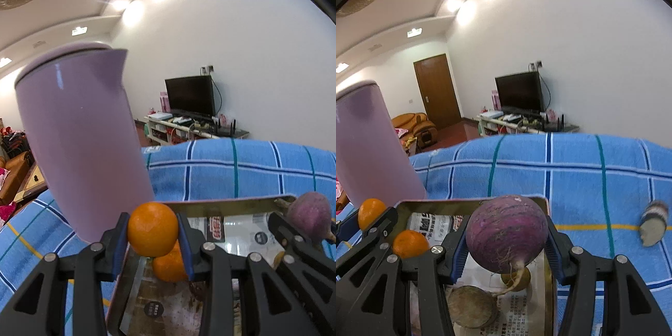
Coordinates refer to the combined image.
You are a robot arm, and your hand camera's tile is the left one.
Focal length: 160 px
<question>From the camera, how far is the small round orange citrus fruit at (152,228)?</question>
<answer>The depth is 3.7 in.</answer>
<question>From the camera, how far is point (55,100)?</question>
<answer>The depth is 3.7 in.</answer>
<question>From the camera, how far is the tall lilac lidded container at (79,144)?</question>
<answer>The depth is 4.6 in.</answer>
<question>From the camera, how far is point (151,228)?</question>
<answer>The depth is 3.7 in.</answer>
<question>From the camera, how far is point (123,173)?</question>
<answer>The depth is 6.2 in.</answer>
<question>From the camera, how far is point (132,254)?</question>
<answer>The depth is 5.2 in.</answer>
